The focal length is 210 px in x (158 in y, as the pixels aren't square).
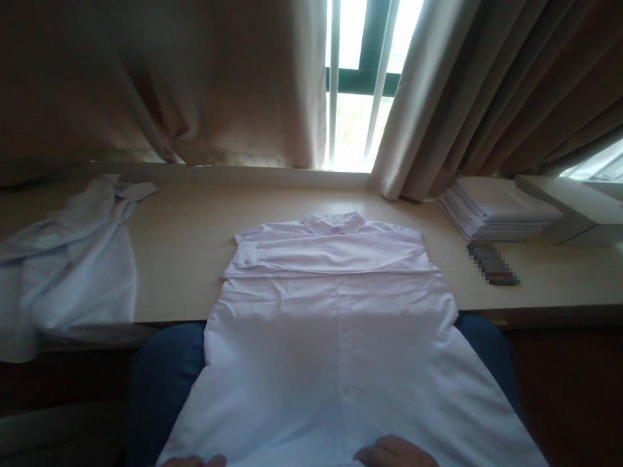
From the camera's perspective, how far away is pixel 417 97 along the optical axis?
466 millimetres

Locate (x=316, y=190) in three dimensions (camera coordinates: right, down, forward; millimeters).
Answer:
(23, -241, 880)

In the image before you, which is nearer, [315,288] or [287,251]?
[315,288]

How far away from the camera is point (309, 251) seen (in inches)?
20.93

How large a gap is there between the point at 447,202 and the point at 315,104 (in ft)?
1.896

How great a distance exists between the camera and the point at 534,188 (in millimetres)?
582

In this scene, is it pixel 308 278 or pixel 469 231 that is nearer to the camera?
pixel 308 278

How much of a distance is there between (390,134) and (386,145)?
43 mm

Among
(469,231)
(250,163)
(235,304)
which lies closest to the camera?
(235,304)

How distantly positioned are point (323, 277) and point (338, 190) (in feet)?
1.747

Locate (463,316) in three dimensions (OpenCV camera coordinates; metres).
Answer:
(0.310, 0.227, 0.373)

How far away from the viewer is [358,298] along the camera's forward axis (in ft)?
1.393

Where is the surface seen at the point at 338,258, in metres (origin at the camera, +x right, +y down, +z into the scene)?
(0.068, 0.083, 0.506)

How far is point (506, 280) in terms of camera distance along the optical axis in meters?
0.411

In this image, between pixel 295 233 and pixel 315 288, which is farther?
pixel 295 233

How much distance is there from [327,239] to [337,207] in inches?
15.39

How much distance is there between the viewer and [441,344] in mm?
341

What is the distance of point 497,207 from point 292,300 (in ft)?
1.968

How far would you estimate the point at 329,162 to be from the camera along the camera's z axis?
804 millimetres

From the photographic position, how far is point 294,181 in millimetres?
860

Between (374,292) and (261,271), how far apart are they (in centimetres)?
26.2

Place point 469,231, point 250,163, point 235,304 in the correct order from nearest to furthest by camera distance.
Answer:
1. point 235,304
2. point 469,231
3. point 250,163

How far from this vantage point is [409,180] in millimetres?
628
